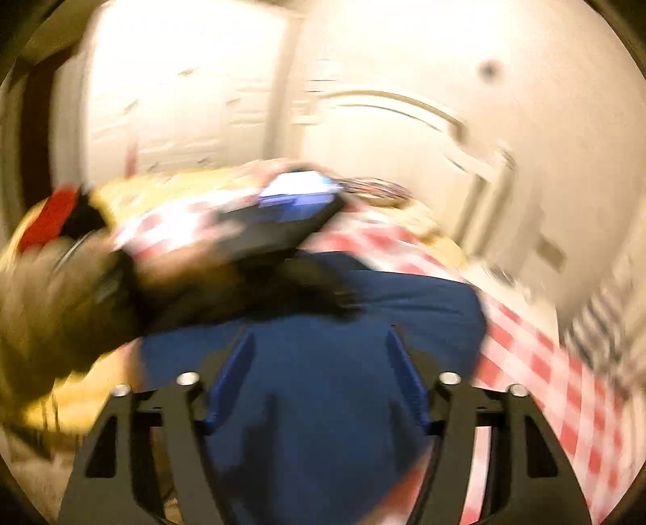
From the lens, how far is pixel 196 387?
71 mm

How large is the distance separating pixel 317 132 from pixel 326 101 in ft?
0.730

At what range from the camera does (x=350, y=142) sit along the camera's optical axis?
1.332 metres

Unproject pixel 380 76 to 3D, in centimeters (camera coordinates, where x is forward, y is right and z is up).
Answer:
(108.9, 32.3, 109.7)

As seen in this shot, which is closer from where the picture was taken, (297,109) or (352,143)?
(352,143)

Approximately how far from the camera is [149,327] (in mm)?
190

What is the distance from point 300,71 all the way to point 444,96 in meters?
1.167

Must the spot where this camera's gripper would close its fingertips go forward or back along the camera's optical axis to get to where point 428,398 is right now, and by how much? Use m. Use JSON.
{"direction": "back", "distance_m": 0.055}

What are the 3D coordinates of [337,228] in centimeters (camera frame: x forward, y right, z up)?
(53.7, 2.8, 8.7)

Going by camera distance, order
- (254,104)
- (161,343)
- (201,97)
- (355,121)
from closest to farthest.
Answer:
(161,343) < (355,121) < (201,97) < (254,104)

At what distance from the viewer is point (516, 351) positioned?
332mm

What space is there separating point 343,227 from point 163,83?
204.7cm

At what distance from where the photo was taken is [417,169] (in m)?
1.114

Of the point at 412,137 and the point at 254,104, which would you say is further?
the point at 254,104

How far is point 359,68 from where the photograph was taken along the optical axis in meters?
1.152

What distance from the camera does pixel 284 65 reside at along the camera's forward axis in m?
1.556

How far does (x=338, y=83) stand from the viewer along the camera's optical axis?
1291 mm

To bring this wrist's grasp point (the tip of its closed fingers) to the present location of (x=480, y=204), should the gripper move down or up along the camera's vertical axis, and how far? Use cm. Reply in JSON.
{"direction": "up", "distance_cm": 32.2}

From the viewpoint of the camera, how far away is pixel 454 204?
40.54 inches

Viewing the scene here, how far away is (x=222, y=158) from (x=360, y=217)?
1858mm

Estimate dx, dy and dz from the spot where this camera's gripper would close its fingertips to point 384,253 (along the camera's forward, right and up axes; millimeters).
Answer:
(403, 130, 71)

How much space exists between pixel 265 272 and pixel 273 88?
2220 mm

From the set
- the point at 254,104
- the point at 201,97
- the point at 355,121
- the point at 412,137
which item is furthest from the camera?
the point at 254,104

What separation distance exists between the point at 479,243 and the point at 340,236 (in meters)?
0.846

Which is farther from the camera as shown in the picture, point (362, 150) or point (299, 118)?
point (299, 118)

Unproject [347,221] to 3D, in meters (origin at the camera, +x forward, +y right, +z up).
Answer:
(0.572, 0.053, 0.111)

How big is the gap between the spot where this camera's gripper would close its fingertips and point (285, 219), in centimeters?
9.9
